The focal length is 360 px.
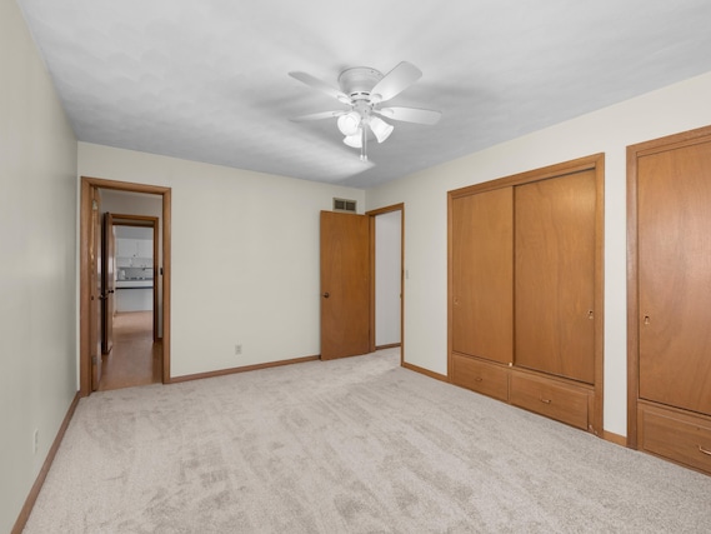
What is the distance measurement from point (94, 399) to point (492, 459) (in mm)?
3601

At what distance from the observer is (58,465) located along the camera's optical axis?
2344 millimetres

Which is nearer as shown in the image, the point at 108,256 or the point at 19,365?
the point at 19,365

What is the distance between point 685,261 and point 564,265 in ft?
2.67

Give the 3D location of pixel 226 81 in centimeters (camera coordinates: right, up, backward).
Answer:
(-84, 122, -239)

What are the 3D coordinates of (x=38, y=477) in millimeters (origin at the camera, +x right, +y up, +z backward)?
(-1761, -1169, -2075)

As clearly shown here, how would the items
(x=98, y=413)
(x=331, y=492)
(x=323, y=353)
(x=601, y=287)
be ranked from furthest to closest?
1. (x=323, y=353)
2. (x=98, y=413)
3. (x=601, y=287)
4. (x=331, y=492)

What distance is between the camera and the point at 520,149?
3245 millimetres

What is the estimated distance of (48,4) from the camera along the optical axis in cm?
175

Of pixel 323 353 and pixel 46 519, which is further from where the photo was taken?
pixel 323 353

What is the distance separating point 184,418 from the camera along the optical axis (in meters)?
3.08

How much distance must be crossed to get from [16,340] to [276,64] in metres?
1.96

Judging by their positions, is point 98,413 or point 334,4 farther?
point 98,413

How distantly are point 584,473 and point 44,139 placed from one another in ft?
12.8

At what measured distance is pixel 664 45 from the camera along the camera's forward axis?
1874 mm

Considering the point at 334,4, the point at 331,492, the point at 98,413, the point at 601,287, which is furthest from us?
the point at 98,413

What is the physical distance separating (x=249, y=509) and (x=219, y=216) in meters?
3.26

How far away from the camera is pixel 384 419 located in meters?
2.98

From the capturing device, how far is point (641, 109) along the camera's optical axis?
7.93ft

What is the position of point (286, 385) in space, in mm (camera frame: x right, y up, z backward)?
(-735, -1285, -3898)

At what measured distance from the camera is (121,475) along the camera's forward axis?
2226 mm

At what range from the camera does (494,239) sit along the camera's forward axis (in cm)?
351

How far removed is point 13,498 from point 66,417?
1464 millimetres
